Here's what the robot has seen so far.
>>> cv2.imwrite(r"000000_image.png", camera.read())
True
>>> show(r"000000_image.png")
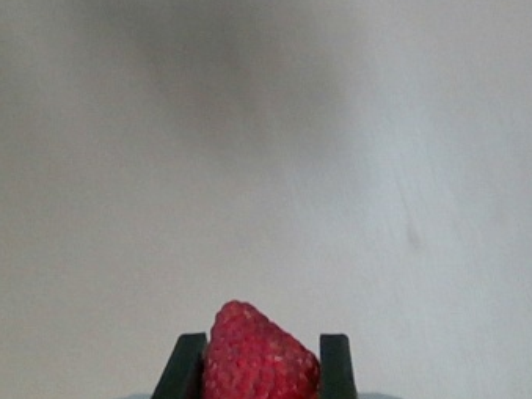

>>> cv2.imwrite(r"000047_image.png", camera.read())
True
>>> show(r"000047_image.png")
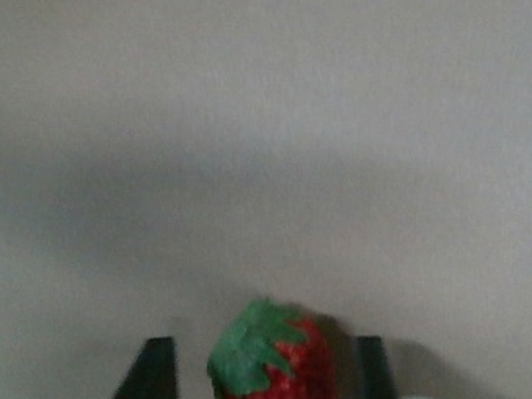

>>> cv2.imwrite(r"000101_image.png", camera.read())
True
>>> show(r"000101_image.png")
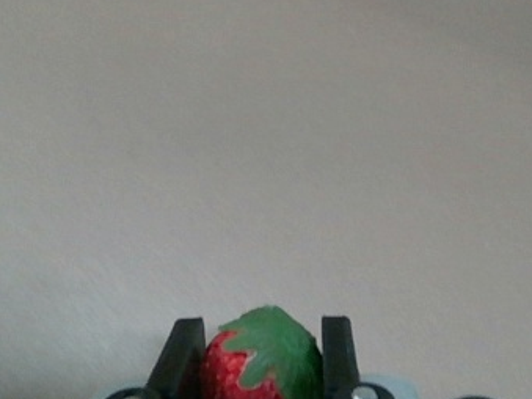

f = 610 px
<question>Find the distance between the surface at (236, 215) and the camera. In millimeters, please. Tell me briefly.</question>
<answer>Around 228 millimeters.</answer>
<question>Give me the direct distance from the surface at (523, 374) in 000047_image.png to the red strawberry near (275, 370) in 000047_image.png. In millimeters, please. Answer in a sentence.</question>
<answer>It comes to 63 millimeters.</answer>
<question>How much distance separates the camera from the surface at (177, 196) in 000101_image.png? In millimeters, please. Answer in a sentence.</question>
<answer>That's 226 millimeters.</answer>
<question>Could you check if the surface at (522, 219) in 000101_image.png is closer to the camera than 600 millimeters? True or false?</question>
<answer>True</answer>
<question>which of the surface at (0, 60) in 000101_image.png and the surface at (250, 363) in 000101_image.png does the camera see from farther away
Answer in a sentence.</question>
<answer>The surface at (0, 60) in 000101_image.png, it's more distant.</answer>
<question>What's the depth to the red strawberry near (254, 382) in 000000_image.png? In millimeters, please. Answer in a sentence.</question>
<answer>The red strawberry near (254, 382) in 000000_image.png sits about 135 millimeters away.</answer>
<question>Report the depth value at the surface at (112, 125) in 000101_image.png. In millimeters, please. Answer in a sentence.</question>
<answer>It's 230 millimeters away.</answer>
